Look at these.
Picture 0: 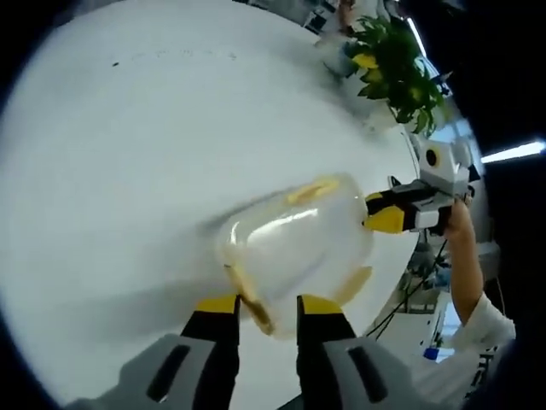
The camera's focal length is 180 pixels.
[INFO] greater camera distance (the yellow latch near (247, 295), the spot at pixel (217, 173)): The spot at pixel (217, 173)
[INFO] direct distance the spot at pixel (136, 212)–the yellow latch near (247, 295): 124mm
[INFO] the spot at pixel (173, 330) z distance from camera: 127mm
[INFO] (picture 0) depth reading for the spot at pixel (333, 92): 406mm
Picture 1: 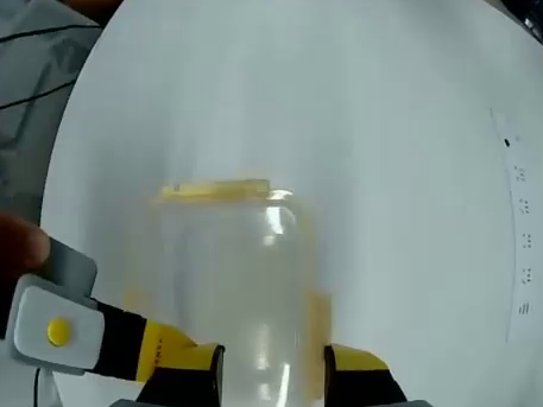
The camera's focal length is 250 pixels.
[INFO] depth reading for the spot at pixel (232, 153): 213mm
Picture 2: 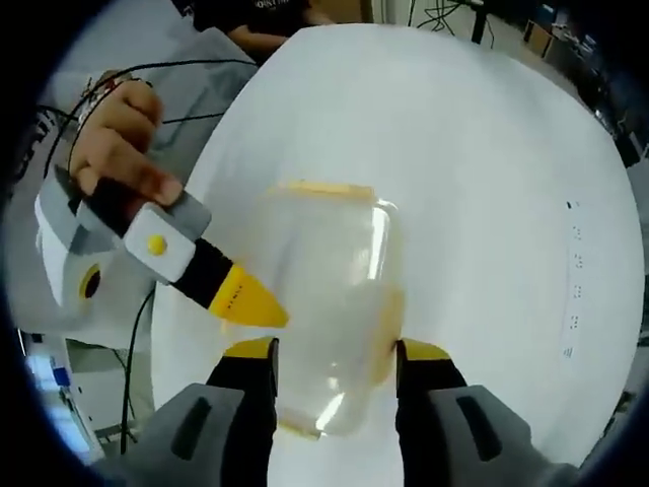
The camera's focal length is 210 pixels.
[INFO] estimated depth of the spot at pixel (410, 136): 223mm
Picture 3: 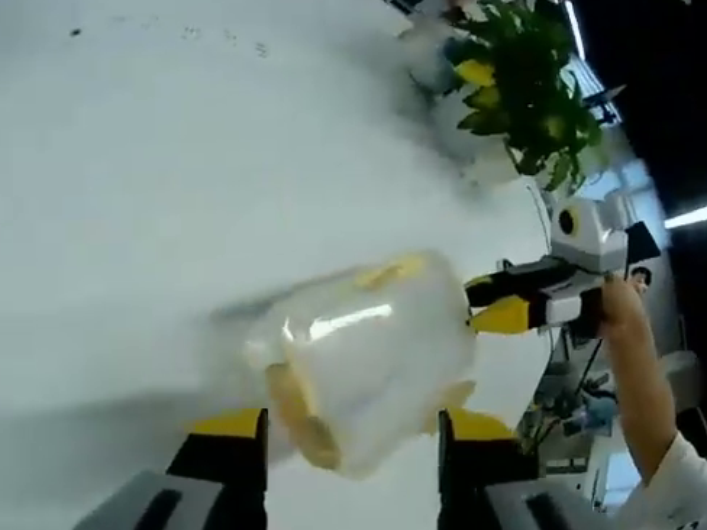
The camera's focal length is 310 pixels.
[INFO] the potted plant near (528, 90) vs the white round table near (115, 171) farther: The potted plant
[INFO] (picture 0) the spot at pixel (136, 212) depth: 134mm
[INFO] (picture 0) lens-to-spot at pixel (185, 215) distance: 160mm
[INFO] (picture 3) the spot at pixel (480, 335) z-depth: 400mm
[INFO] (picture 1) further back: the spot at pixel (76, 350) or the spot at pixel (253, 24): The spot at pixel (253, 24)
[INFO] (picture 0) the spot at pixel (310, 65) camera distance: 386mm
